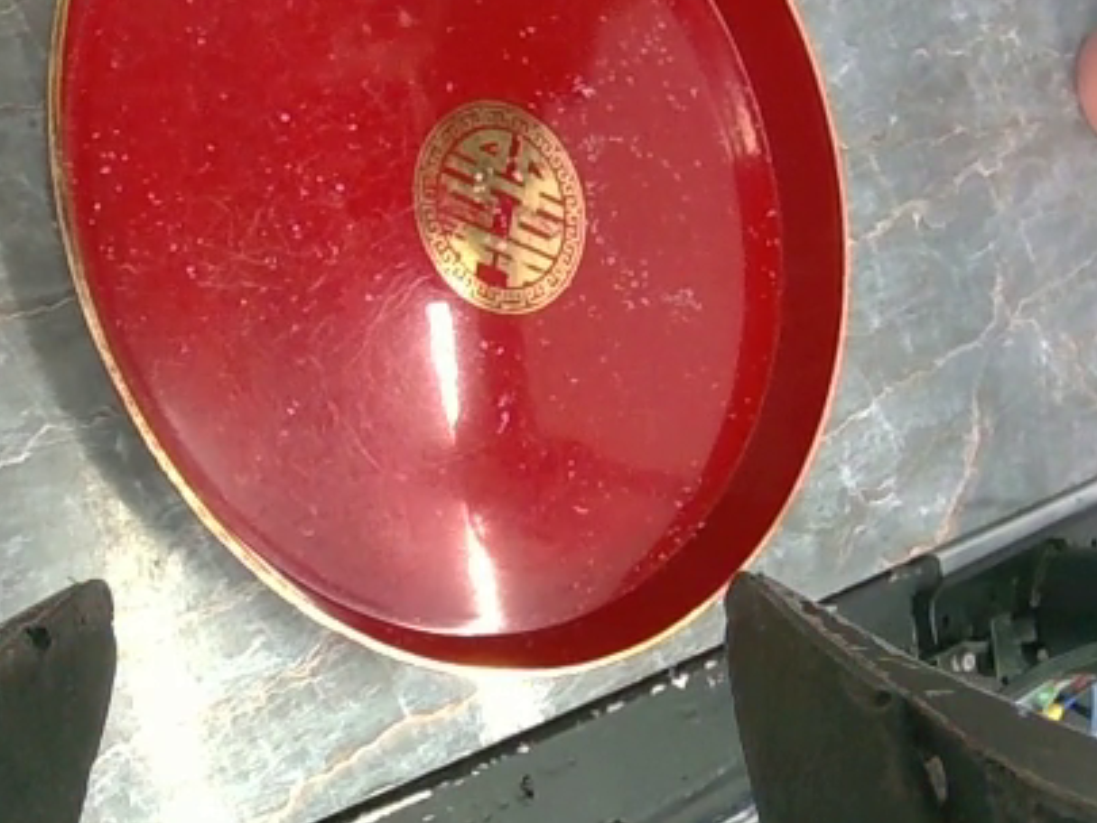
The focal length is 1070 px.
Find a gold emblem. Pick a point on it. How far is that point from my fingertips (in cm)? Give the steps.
Where the fingertips would meet: pixel (415, 614), depth ≈ 14.9 cm
Gold emblem: pixel (497, 174), depth ≈ 34.9 cm
Ahead = object depth - fingertip depth = 34.9 - 14.9 = 20.0 cm
Right of the fingertips ≈ 2.4 cm
Down from the fingertips ≈ -11.8 cm
Straight-line distance = √(ahead² + right² + down²) = √(20.0² + 2.4² + (-11.8)²) = 23.3 cm
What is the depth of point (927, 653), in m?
0.48
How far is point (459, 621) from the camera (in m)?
0.34
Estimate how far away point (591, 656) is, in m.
0.34
